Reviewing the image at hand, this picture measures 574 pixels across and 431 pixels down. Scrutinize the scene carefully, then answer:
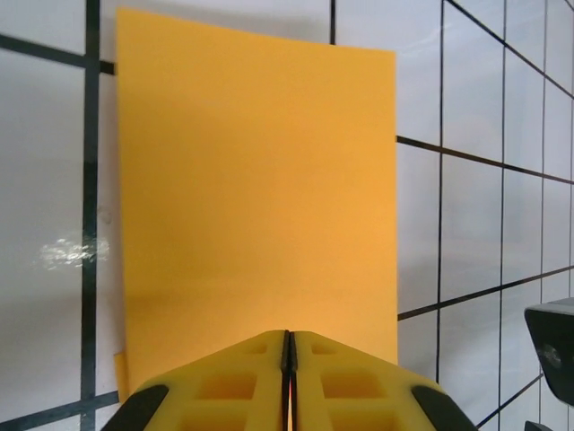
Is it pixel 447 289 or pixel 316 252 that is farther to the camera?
pixel 447 289

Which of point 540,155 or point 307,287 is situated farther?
point 540,155

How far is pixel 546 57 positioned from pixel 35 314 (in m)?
0.459

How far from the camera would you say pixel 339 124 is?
156mm

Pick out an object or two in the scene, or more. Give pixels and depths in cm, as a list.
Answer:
- sheet (256, 180): 13.8 cm

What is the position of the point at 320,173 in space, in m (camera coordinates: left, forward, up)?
(-0.015, 0.153, 0.019)

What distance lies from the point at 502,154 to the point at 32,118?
0.313 m

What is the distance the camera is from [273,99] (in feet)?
0.462

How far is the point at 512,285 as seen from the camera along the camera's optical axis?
30.4cm

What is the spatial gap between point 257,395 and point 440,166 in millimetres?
206

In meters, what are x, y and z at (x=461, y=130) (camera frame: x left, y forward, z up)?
(-0.122, 0.243, 0.060)

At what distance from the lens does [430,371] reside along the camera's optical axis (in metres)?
0.222

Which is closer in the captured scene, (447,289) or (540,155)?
(447,289)

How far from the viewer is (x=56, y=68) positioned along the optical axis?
0.098 meters

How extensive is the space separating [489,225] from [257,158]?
0.218 metres

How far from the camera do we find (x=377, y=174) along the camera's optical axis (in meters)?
0.171

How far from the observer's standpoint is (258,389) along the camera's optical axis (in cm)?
6.4

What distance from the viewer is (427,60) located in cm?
21.6
